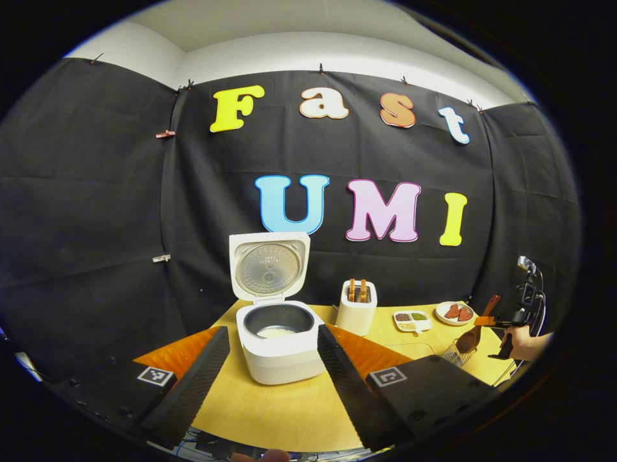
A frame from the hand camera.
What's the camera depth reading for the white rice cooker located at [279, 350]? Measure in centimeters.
36.9 cm.

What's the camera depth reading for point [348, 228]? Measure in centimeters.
89.9 cm.

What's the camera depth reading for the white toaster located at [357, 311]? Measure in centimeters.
62.6 cm.

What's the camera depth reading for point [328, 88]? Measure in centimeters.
80.5 cm.

